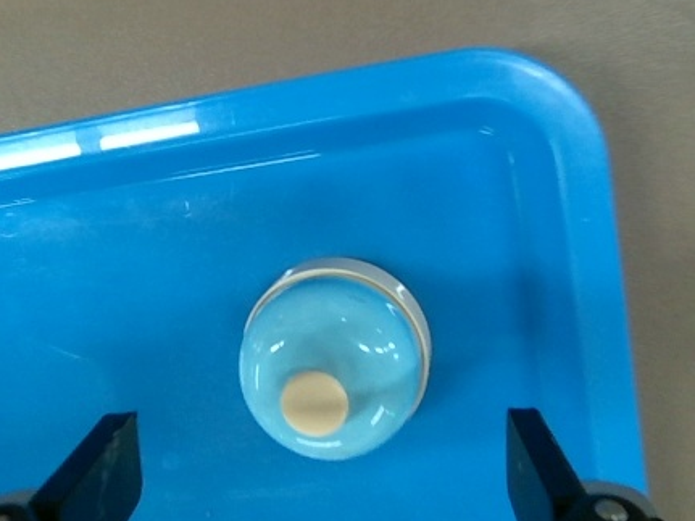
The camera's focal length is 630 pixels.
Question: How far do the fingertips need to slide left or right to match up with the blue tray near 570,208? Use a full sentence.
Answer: To be in line with the blue tray near 570,208, the fingertips should slide 3 inches to the right.

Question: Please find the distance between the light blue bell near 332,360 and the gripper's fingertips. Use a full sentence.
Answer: Measured from the fingertips, the light blue bell near 332,360 is 1 inch away.

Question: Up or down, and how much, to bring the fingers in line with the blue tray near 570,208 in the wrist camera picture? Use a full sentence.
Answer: In the wrist view, the vertical jog that puts the tool tip in line with the blue tray near 570,208 is 2 inches up.

